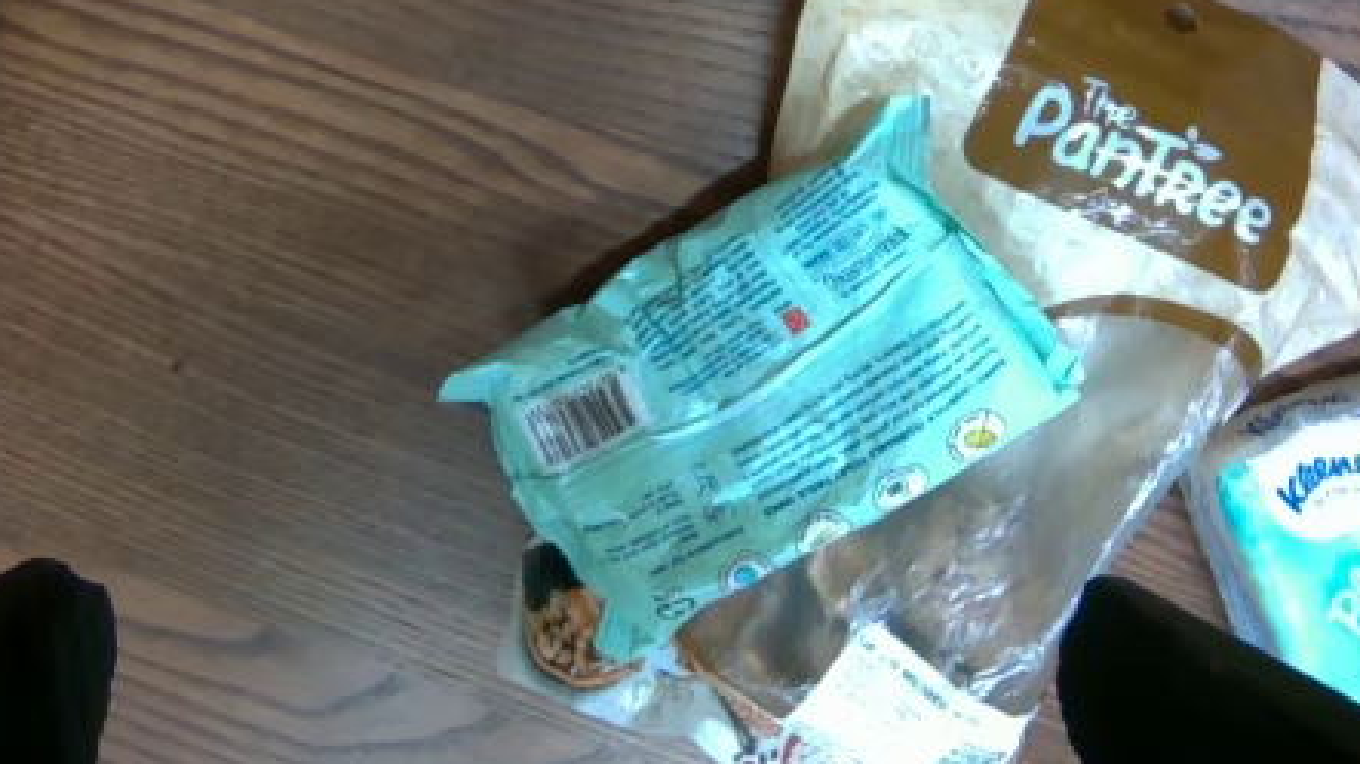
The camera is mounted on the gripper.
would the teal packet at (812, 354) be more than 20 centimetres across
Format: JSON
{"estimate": false}
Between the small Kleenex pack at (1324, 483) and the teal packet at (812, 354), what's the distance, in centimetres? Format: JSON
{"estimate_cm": 12}
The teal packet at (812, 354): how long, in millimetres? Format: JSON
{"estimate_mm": 114}
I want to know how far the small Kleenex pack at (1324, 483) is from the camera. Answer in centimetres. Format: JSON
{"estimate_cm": 22}
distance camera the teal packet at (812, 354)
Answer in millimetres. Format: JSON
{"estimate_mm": 214}
